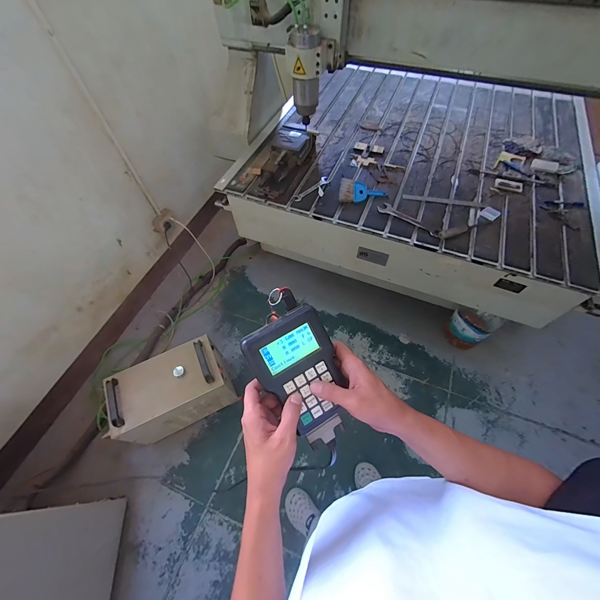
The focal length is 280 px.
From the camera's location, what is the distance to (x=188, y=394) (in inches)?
47.88

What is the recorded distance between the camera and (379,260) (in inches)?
46.37

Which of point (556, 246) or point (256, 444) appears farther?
point (556, 246)

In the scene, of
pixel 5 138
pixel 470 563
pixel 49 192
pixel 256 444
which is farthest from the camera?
pixel 49 192

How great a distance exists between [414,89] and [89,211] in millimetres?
1803

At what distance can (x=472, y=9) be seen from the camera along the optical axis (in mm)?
875

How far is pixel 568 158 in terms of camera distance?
1.211 metres

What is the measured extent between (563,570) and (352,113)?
1746mm

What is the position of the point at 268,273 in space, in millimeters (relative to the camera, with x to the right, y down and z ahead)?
(-207, -179, 1883)

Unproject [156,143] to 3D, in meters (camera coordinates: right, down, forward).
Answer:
(-0.759, -0.831, 1.505)

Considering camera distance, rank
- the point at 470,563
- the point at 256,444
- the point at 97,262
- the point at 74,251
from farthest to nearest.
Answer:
the point at 97,262 > the point at 74,251 > the point at 256,444 > the point at 470,563

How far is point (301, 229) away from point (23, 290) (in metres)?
1.170

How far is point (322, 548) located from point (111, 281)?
161.6 cm

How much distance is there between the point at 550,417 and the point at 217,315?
1858mm

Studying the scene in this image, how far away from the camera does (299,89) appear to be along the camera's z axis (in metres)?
1.045

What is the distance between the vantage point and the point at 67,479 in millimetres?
1220

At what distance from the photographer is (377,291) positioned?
1727 millimetres

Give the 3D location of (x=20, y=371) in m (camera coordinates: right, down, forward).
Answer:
(-1.239, 0.315, 1.259)

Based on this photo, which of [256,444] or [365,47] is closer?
[256,444]

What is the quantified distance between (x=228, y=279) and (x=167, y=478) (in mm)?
1149

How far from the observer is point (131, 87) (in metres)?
1.265

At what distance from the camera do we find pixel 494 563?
0.228m
